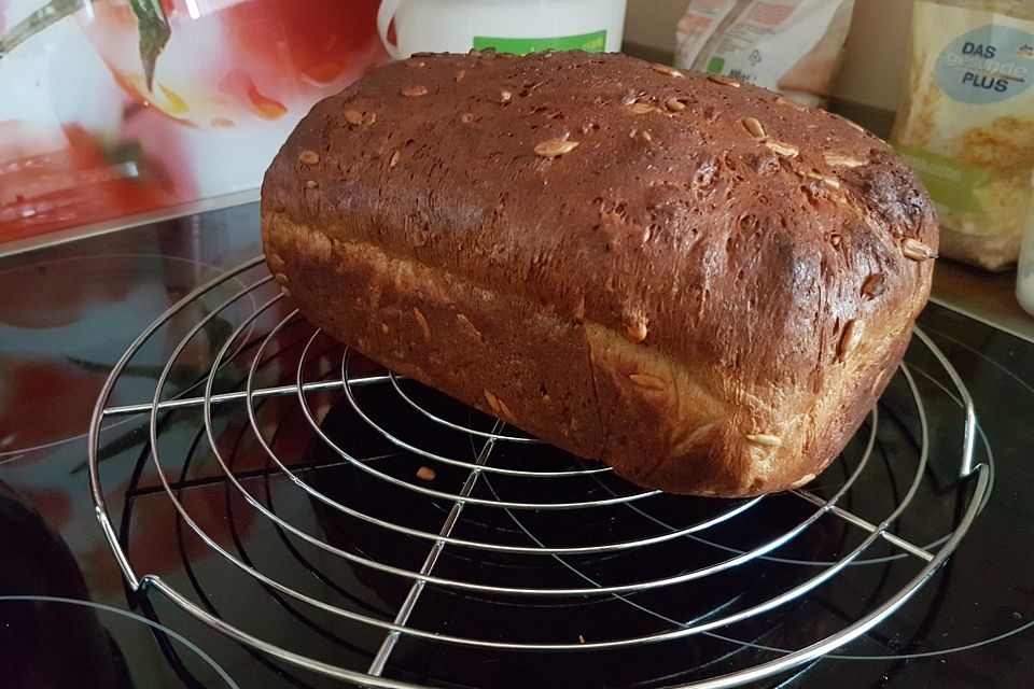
Query: does the loaf of bread at pixel <612, 257> exceed 60 centimeters in distance from the camera
Yes or no?
Result: no
Query: Say whether the point at <577, 144> is located less than 70 centimeters from the camera that shot this. Yes or no?
Result: yes
Query: distance camera the point at <718, 280>
[cm]
Result: 34.8
Query: Please report the distance between the lens and the point at <669, 249>. [cm]
Result: 35.4
Query: From the camera's point of view, is the point at <720, 131> more than 20 centimeters away? Yes or no?
Result: yes
Query: Measure the loaf of bread at pixel <612, 257> to the point at <718, 280>, straight line. [cm]
Result: 3.5
